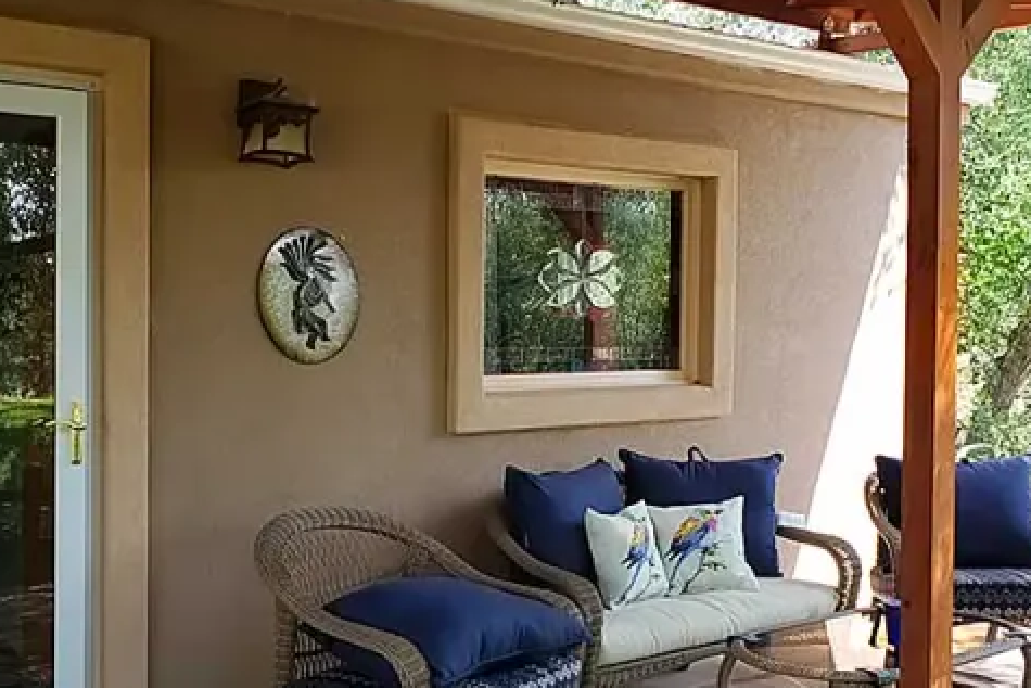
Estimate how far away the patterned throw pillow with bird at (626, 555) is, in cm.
450.4
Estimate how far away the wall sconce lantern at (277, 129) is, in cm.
407.0
